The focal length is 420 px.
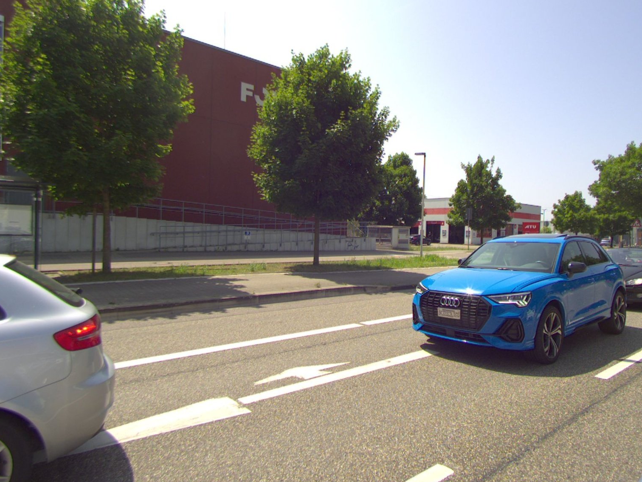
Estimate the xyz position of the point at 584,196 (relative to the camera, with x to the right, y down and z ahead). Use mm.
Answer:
(33993, -5507, 52564)

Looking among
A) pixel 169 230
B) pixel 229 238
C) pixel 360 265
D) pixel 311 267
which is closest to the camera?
pixel 311 267

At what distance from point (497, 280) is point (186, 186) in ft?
75.1

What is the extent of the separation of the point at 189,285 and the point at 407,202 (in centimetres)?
3054

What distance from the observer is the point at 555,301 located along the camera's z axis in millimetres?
5424

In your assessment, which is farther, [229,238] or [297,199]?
[229,238]

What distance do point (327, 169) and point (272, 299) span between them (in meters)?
6.07

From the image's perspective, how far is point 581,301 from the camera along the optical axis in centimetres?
568

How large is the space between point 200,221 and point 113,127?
46.6ft

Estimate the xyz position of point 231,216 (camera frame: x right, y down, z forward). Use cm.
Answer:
(-571, -149, 2719)

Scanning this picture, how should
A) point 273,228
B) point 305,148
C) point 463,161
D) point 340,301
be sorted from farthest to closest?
point 463,161
point 273,228
point 305,148
point 340,301

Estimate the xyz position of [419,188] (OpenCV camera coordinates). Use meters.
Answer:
(9.82, -4.97, 41.31)

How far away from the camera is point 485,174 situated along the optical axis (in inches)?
1473

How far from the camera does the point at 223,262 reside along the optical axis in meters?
17.9

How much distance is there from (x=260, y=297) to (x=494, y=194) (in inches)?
1276

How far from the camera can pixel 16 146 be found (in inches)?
417

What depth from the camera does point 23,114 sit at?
10132 mm

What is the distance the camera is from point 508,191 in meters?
37.4

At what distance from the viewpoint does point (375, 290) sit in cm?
1229

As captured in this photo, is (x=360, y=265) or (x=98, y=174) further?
(x=360, y=265)

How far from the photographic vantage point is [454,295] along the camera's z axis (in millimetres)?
5388

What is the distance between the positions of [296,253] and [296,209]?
7843 mm

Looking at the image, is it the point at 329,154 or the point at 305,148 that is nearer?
the point at 305,148
